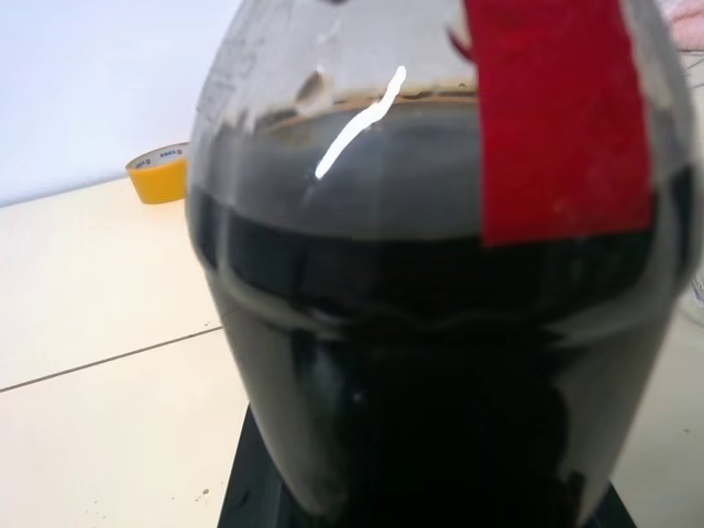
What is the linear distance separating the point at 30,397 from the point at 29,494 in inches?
2.45

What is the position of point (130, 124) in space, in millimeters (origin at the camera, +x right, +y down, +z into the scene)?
(-262, -166, 505)

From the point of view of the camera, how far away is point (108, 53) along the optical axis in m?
0.468

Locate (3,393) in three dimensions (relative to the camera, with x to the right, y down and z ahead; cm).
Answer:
(-17.9, 6.5, 21.9)

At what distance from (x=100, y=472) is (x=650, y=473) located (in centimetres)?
20.1

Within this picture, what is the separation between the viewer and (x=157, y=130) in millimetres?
516

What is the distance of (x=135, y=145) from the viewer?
51.7cm

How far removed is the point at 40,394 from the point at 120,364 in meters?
0.039

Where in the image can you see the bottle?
[440,329]

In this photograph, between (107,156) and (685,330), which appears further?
(107,156)

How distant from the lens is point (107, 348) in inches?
9.32

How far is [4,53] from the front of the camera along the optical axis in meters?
0.442

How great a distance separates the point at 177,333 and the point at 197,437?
0.075 meters

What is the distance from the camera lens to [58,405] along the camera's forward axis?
0.206 meters

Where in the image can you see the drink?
(417, 386)

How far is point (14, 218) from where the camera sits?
1.499 ft

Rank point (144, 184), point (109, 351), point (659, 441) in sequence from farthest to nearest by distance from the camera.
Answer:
point (144, 184) → point (109, 351) → point (659, 441)

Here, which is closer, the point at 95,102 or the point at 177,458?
the point at 177,458

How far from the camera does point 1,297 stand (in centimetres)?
30.9
